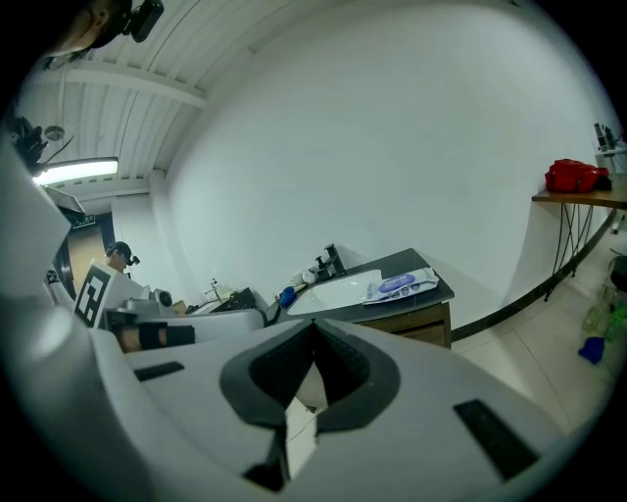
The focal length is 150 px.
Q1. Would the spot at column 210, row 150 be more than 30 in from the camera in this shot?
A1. yes

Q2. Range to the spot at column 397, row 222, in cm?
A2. 68.9 cm, roughly.

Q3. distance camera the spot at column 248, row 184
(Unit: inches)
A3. I'd say 37.0 in.

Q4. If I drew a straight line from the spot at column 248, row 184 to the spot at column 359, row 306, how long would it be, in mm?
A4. 1006 mm or so.

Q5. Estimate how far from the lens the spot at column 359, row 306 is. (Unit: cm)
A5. I'd estimate 44.1 cm.

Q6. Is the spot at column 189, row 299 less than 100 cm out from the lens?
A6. no

